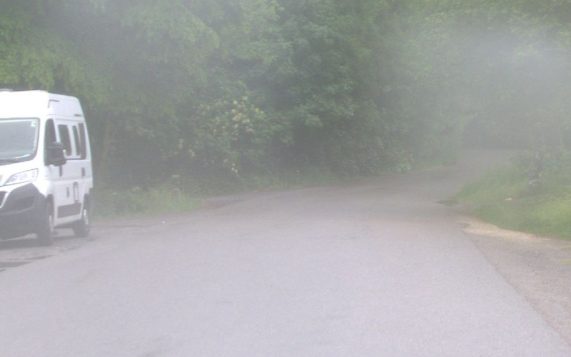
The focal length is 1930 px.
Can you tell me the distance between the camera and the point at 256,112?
63.8m

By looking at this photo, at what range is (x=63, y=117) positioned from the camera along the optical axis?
29952mm

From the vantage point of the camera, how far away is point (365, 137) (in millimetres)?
68843

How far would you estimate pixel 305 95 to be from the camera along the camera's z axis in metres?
66.4

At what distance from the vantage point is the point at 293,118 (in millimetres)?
64550

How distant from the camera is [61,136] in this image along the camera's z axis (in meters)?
29.7

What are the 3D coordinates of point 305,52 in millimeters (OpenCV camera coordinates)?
(688, -4230, 65003)

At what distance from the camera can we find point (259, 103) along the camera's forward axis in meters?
64.1

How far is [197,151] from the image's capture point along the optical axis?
64.4 metres

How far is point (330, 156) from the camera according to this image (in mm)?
69083
